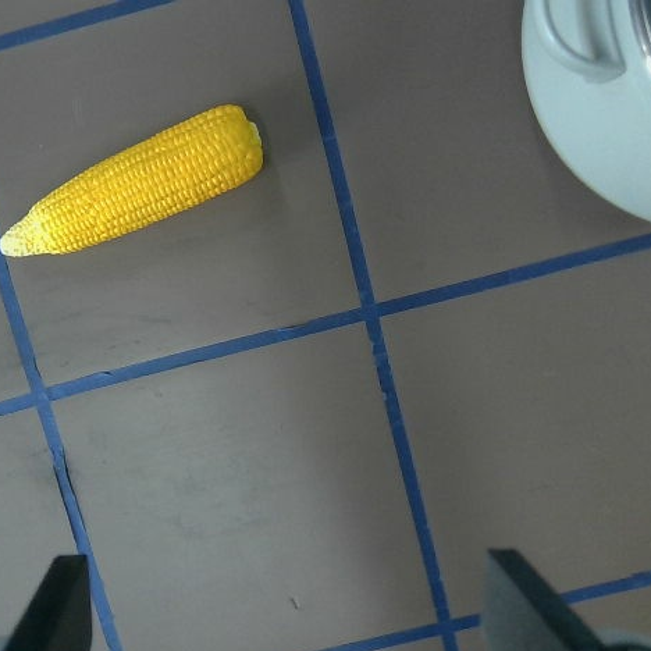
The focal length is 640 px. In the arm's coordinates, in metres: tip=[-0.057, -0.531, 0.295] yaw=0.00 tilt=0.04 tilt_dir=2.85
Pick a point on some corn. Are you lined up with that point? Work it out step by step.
Corn: pixel (209, 153)
Where the gripper would land: (264, 379)
Gap right in the image ≈ -0.034 m
Gap up in the image ≈ 0.146 m
Image right, in the arm's axes = (cos(yaw), sin(yaw)) = (cos(0.00), sin(0.00)) = (1.000, 0.000)
Image up, in the arm's axes = (-sin(yaw), cos(yaw)) = (0.000, 1.000)
Move = gap right × image right + gap up × image up = -0.034 × (1.000, 0.000) + 0.146 × (0.000, 1.000) = (-0.034, 0.146) m
Goal = tip + move = (-0.057, -0.531) + (-0.034, 0.146) = (-0.091, -0.385) m
Distance to move = √((-0.034)² + 0.146²) = 0.150 m
Lined up (within 0.02 m)? 0.150 ≥ 0.02, so no
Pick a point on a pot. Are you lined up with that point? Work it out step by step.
Pot: pixel (596, 54)
Where the gripper would land: (264, 379)
Gap right in the image ≈ 0.161 m
Gap up in the image ≈ 0.180 m
Image right, in the arm's axes = (cos(yaw), sin(yaw)) = (cos(0.00), sin(0.00)) = (1.000, 0.000)
Image up, in the arm's axes = (-sin(yaw), cos(yaw)) = (0.000, 1.000)
Move = gap right × image right + gap up × image up = 0.161 × (1.000, 0.000) + 0.180 × (0.000, 1.000) = (0.161, 0.180) m
Goal = tip + move = (-0.057, -0.531) + (0.161, 0.180) = (0.104, -0.351) m
Distance to move = √(0.161² + 0.180²) = 0.241 m
Lined up (within 0.02 m)? 0.241 ≥ 0.02, so no
